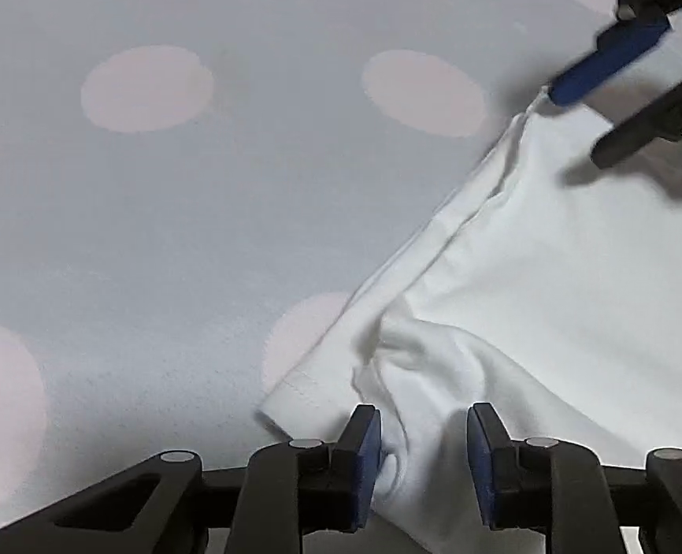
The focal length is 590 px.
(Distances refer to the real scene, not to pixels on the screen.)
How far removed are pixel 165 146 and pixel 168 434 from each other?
5.33 inches

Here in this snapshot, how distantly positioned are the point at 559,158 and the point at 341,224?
0.329ft

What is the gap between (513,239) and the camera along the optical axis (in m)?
0.214

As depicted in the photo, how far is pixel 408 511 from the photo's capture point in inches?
6.44

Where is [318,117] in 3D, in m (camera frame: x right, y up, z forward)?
(-0.013, 0.080, 0.289)

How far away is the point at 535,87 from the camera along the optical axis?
1.117ft

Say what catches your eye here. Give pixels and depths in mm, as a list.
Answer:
- spotted bed (151, 195): 248 mm

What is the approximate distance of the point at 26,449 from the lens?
0.182 meters

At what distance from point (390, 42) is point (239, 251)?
0.580 feet

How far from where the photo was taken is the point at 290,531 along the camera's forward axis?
75mm

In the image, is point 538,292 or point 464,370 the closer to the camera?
point 464,370

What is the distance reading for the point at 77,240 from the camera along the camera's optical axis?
0.751 ft

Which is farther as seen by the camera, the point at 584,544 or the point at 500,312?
the point at 500,312

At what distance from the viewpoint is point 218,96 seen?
0.938 ft

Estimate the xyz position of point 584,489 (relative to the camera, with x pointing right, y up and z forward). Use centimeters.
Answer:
(3.6, -3.3, 7.9)

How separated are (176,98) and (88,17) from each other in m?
0.097

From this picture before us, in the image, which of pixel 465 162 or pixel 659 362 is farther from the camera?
pixel 465 162

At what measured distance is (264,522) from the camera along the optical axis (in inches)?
3.05
